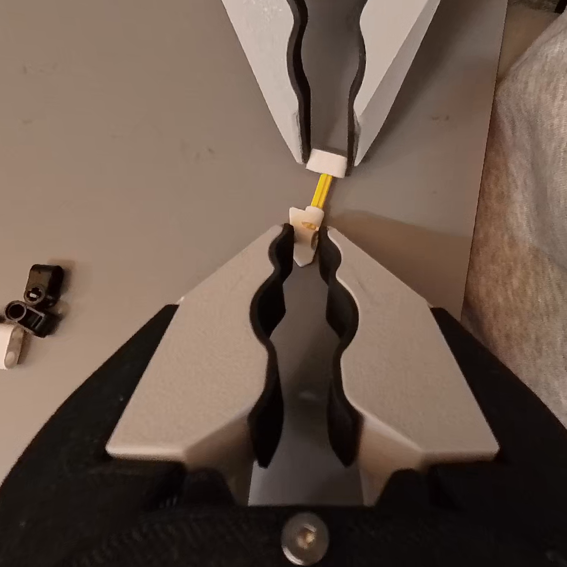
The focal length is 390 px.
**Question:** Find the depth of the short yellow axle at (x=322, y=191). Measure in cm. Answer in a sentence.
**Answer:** From the lens, the short yellow axle at (x=322, y=191) is about 15.2 centimeters away.

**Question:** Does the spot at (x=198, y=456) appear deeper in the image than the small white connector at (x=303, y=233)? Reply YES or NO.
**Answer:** NO

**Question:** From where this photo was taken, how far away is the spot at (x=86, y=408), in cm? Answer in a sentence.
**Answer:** From the viewpoint of this photo, the spot at (x=86, y=408) is 7.5 centimeters away.

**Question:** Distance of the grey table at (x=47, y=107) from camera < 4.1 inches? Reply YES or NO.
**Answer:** NO

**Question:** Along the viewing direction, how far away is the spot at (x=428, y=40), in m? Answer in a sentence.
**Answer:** In camera coordinates, the spot at (x=428, y=40) has a depth of 0.169 meters.

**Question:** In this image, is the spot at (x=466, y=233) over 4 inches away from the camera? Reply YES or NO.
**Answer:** YES

